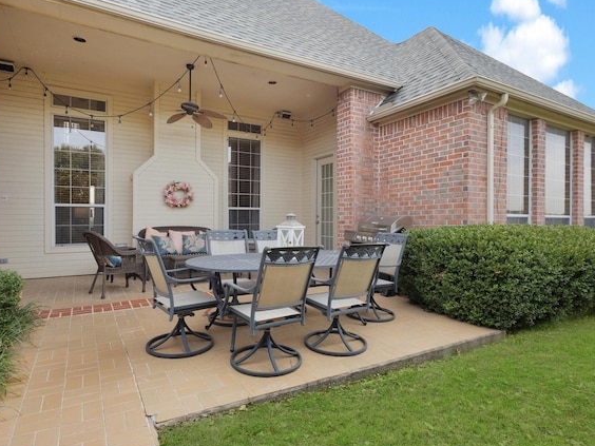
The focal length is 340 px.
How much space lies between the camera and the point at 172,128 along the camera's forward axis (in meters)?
7.03

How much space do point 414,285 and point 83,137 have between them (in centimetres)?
653

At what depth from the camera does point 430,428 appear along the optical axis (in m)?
2.06

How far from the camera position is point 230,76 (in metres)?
6.60

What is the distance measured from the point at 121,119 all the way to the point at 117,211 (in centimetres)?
186

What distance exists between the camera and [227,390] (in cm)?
237

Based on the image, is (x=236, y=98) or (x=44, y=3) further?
(x=236, y=98)

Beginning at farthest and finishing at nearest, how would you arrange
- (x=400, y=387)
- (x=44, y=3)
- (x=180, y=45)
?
(x=180, y=45) > (x=44, y=3) > (x=400, y=387)

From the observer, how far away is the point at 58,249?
6.30 m

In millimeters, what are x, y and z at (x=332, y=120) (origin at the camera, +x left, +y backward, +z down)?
(-836, -8184, -2430)

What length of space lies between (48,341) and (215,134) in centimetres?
573

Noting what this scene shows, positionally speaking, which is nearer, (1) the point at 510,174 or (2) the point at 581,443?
(2) the point at 581,443

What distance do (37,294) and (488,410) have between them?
5737mm

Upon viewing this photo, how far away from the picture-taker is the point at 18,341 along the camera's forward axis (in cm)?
315

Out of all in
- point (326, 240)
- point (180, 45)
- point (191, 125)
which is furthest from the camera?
point (326, 240)

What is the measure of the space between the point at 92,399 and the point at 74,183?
217 inches

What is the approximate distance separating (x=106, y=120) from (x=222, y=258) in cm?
494

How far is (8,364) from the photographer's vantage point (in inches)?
101

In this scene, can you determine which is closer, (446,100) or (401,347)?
(401,347)

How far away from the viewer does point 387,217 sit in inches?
219

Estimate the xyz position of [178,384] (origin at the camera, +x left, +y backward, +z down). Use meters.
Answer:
(0.86, -2.45, 1.16)

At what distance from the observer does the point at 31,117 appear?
611 cm

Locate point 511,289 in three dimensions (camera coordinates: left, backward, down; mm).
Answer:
(-2242, -3649, 698)
